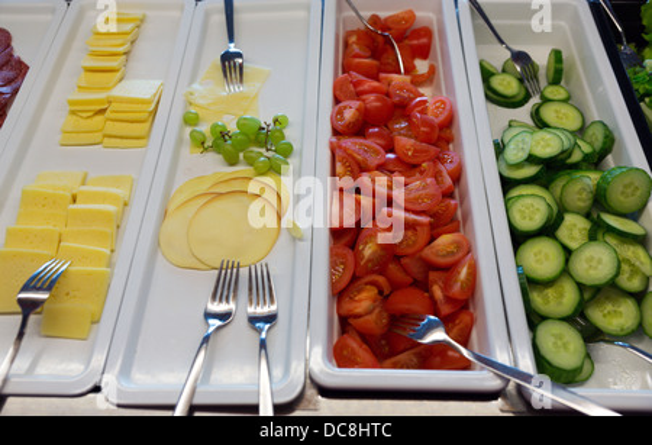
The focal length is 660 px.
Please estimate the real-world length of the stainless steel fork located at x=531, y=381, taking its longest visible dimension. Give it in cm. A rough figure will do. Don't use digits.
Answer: Nineteen centimetres
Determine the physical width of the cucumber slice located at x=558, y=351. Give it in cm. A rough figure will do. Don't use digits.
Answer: Four centimetres
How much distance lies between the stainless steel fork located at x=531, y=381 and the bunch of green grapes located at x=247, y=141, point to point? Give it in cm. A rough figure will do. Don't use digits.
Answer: Thirty-four centimetres
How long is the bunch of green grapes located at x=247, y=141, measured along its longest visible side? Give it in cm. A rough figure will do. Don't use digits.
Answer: Ten centimetres
